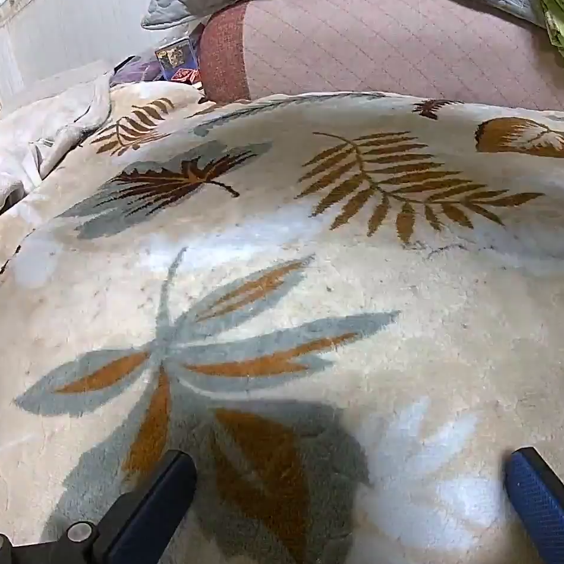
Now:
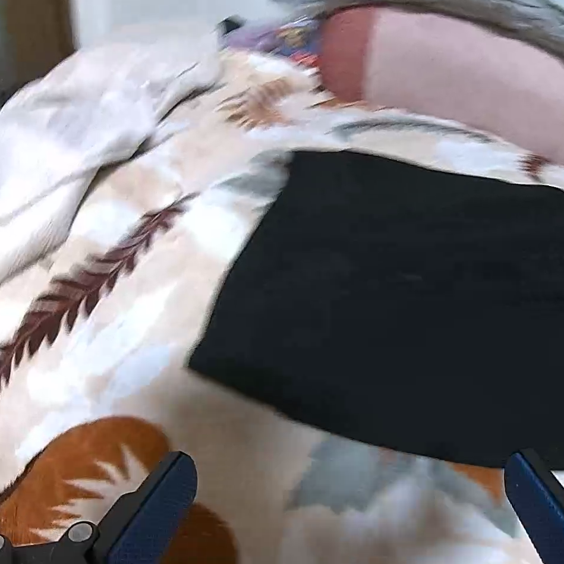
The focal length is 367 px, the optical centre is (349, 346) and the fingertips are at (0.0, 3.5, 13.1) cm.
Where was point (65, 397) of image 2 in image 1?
out of view
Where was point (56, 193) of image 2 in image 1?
out of view
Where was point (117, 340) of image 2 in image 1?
out of view
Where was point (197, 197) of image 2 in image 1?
[32, 233]
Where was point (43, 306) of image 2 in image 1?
out of view
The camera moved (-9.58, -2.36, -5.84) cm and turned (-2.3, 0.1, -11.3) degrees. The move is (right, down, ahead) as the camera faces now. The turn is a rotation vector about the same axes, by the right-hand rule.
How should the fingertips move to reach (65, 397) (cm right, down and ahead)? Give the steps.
In image 1: out of view, so can't triangulate
Depth by eye ≈ 15.0 cm
Right of the camera ≈ -15.0 cm
Down from the camera ≈ 2.7 cm
Offset = (right, down, depth) - fingertips = (-15.0, 2.7, 15.0) - (0.0, 3.5, 13.1) = (-15.0, -0.8, 1.9) cm
If I closed now, would that point be between the fingertips? no
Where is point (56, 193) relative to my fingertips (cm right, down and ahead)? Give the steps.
In image 1: out of view, so can't triangulate
Depth by eye ≈ 18.4 cm
Right of the camera ≈ -21.2 cm
Down from the camera ≈ -11.0 cm
Offset = (right, down, depth) - fingertips = (-21.2, -11.0, 18.4) - (0.0, 3.5, 13.1) = (-21.2, -14.5, 5.3) cm
If I closed now, would that point be between the fingertips? no
